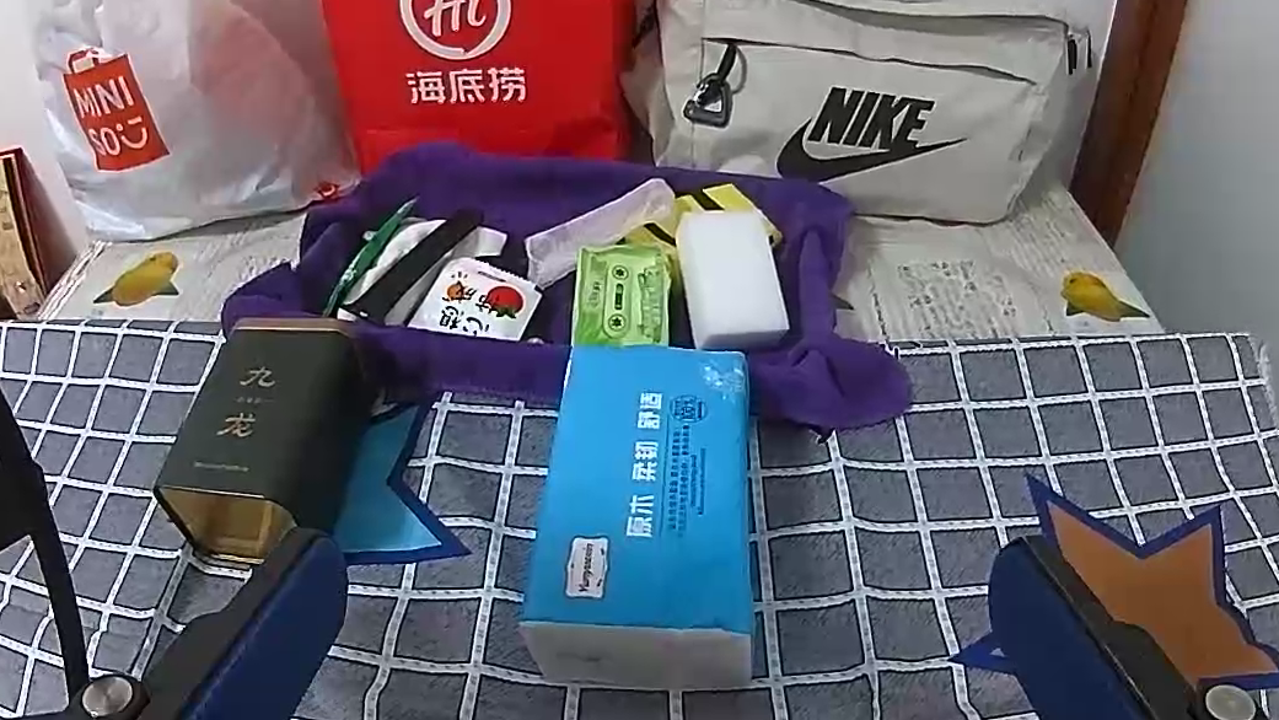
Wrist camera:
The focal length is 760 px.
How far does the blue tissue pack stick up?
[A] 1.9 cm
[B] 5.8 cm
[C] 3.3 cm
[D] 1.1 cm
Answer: B
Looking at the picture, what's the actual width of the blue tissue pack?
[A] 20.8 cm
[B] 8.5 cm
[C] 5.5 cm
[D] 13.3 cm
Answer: B
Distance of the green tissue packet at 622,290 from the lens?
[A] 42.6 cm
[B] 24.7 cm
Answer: A
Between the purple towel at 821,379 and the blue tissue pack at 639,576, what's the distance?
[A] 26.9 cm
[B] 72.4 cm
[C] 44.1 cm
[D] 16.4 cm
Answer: D
